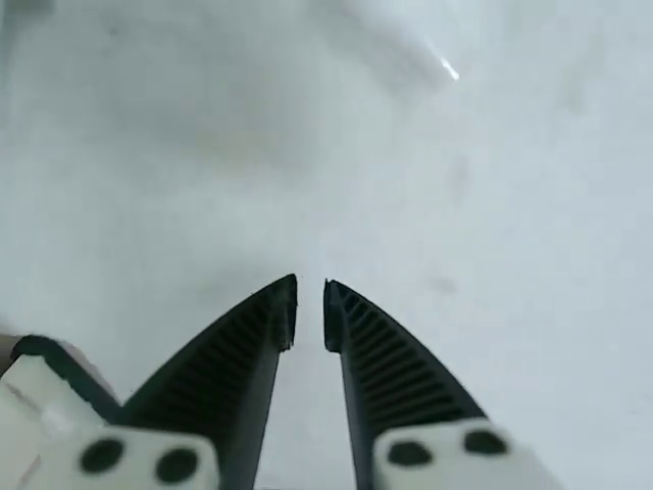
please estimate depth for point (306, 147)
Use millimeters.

about 171 millimeters

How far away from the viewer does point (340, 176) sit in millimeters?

about 174 millimeters

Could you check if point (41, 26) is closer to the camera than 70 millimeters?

no

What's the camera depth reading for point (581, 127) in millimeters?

about 161 millimeters

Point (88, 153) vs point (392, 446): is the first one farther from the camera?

yes

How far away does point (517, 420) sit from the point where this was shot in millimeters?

about 213 millimeters

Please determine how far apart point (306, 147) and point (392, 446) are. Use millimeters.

about 119 millimeters

